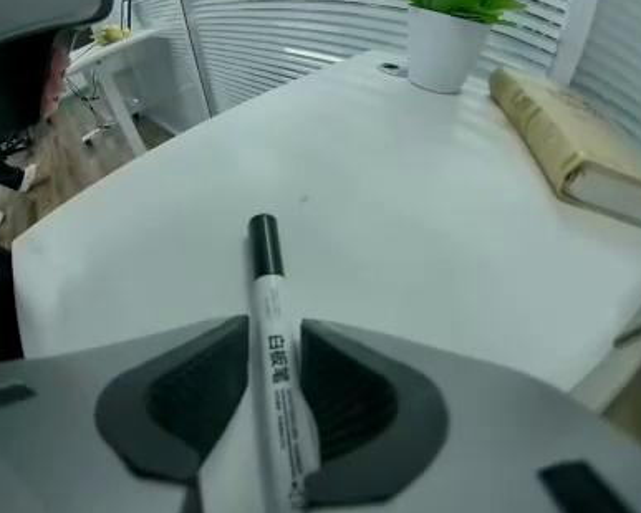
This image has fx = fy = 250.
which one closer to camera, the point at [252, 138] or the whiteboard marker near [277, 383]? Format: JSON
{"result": "whiteboard marker near [277, 383]"}
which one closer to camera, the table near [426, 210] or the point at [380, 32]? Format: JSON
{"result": "table near [426, 210]"}
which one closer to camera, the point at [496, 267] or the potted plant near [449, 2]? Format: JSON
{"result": "point at [496, 267]"}
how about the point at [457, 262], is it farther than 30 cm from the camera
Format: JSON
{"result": false}
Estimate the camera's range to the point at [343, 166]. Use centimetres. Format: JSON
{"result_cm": 18.6}
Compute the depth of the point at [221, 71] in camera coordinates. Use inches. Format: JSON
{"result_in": 26.7}
